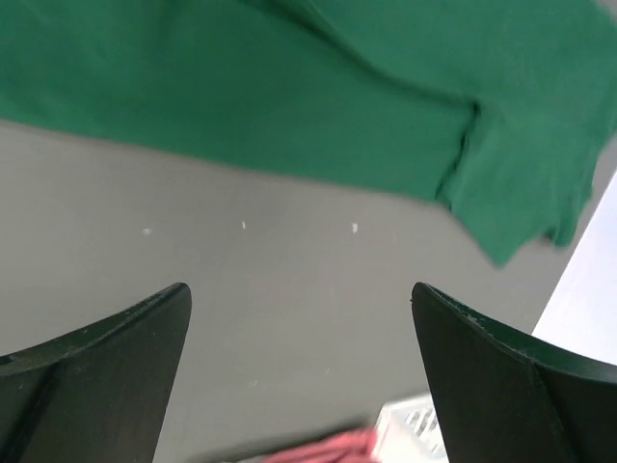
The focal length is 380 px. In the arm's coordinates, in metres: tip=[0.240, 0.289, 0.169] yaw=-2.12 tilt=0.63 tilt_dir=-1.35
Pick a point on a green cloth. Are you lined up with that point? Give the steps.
Green cloth: at (474, 106)
Where the gripper would land if lowered vertically: (203, 181)
Gap right in the picture ~ 0.246 m
Gap up in the picture ~ 0.041 m
Picture right, in the arm's axes = (cos(yaw), sin(yaw)) = (cos(-2.12), sin(-2.12)) = (-0.522, -0.853)
Picture up, in the arm's axes = (-sin(yaw), cos(yaw)) = (0.853, -0.522)
Move = gap right * picture right + gap up * picture up = 0.246 * (-0.522, -0.853) + 0.041 * (0.853, -0.522) = (-0.093, -0.231) m
Target = tip + move = (0.240, 0.289) + (-0.093, -0.231) = (0.147, 0.058) m
Distance to move = sqrt((-0.093)**2 + (-0.231)**2) = 0.249 m
Lined up (within 0.02 m)? 0.249 >= 0.02, so no
